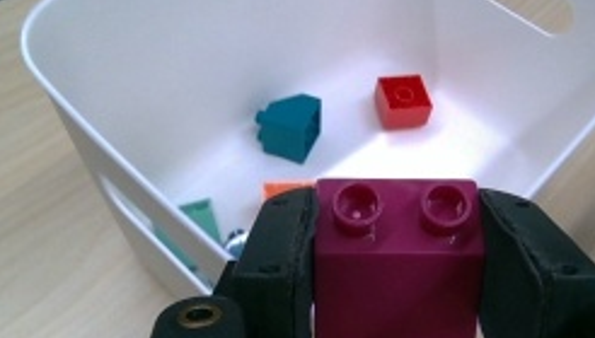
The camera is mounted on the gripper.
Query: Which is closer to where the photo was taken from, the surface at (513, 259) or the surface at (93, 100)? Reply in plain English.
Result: Comparing how far the surface at (513, 259) and the surface at (93, 100) are from the camera, the nearer is the surface at (513, 259).
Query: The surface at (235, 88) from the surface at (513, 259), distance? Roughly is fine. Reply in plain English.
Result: The surface at (235, 88) and the surface at (513, 259) are 0.26 m apart.
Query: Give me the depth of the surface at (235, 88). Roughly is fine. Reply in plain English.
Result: Looking through the camera, the surface at (235, 88) is about 0.33 m away.
